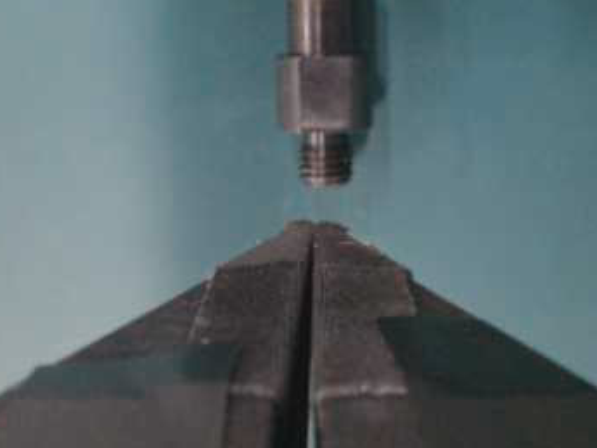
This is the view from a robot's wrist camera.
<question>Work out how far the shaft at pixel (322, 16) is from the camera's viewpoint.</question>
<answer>21.1 centimeters</answer>
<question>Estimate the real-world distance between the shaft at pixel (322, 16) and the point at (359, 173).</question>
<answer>3.7 centimeters</answer>
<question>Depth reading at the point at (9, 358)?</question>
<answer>24.6 centimeters</answer>
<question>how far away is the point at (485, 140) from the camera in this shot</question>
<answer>23.1 centimeters</answer>
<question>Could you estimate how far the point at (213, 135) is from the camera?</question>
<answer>23.1 centimeters</answer>
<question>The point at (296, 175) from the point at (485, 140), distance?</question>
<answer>4.0 centimeters</answer>
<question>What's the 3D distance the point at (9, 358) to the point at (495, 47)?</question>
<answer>12.3 centimeters</answer>
